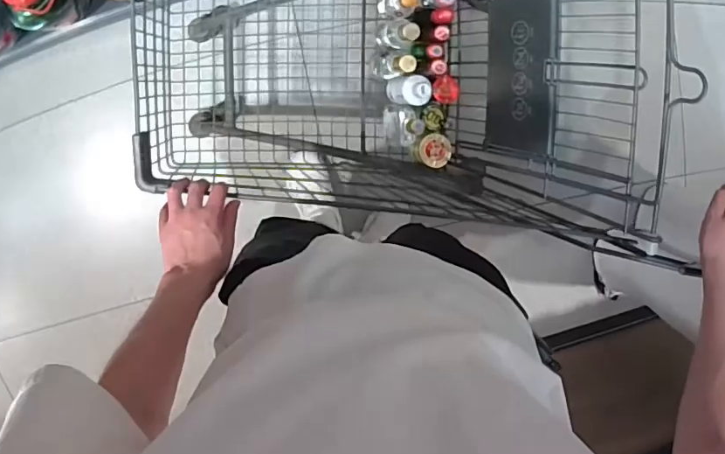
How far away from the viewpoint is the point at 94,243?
4.306 feet

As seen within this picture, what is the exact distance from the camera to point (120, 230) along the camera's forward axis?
132.2cm

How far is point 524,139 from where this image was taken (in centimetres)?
87.3

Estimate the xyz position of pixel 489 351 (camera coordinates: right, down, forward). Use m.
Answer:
(0.110, 0.105, 0.446)

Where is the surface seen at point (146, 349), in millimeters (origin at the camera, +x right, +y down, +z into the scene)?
(-209, 113, 480)

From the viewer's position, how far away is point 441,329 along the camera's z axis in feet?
1.459

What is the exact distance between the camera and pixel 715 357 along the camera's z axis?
0.459 m

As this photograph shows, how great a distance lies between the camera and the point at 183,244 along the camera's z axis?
2.091ft

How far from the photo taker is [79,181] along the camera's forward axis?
4.232 feet

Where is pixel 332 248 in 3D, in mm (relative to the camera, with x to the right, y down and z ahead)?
(-33, 23, 578)

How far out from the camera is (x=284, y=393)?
0.301 m

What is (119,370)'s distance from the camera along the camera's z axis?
16.82 inches
